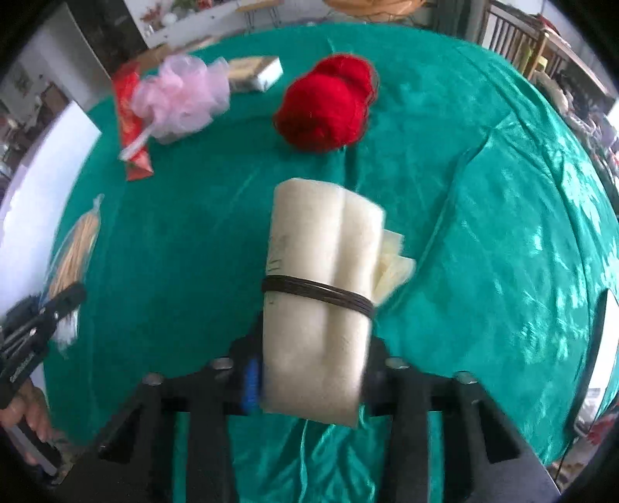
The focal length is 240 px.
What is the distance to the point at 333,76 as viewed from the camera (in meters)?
0.133

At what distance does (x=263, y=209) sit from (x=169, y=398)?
12.6 centimetres

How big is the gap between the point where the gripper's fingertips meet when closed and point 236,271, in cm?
5.5

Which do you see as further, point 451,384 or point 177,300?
point 177,300

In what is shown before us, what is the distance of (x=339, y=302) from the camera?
82 mm

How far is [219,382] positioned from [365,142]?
18.1 centimetres

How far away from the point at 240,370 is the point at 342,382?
3.6 centimetres

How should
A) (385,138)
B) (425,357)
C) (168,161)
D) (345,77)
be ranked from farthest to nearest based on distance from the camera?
1. (168,161)
2. (385,138)
3. (345,77)
4. (425,357)

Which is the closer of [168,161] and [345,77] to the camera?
[345,77]

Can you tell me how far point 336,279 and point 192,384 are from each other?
6.5 cm

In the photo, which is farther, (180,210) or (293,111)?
(180,210)

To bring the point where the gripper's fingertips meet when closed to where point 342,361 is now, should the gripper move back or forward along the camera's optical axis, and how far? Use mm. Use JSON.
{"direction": "back", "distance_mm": 52}

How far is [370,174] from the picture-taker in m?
0.157

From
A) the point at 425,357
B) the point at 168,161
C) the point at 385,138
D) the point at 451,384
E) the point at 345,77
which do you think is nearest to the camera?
the point at 451,384

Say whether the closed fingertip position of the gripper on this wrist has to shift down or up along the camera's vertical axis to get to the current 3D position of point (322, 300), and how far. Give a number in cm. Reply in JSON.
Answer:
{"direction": "up", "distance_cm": 2.1}

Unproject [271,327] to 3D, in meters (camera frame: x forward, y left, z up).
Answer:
(0.085, 0.013, -0.026)

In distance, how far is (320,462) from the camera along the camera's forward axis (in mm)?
100

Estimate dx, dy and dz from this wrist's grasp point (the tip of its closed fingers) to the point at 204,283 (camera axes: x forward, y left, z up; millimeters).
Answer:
(16, 67, 19)

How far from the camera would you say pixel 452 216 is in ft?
0.457

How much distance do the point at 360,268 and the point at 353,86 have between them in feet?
0.444

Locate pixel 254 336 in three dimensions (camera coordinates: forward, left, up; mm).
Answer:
(91, 21, -32)

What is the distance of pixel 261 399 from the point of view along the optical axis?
8.1 centimetres

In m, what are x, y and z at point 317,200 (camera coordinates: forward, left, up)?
(0.088, -0.004, 0.021)

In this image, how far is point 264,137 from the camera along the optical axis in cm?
18.2

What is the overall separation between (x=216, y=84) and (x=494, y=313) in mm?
282

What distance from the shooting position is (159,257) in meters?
0.157

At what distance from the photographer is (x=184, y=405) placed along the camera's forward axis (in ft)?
0.211
